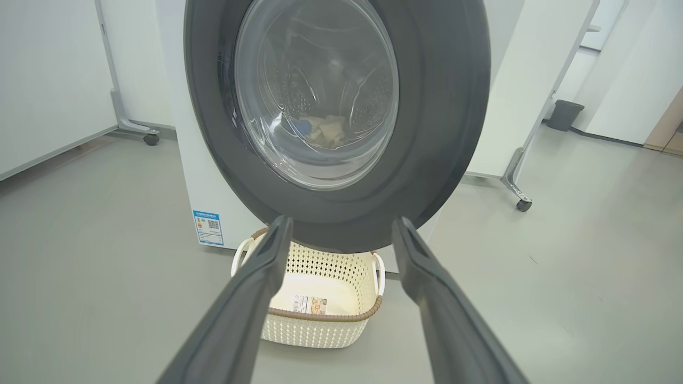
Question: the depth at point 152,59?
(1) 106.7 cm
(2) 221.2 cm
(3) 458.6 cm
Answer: 1

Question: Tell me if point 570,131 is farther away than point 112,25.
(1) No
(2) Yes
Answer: 2

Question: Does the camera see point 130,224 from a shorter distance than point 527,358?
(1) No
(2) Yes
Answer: 1

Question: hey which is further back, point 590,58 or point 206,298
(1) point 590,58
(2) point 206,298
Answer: 1

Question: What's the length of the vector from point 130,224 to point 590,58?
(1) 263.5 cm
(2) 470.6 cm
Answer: 2

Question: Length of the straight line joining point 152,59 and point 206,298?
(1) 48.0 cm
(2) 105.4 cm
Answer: 2

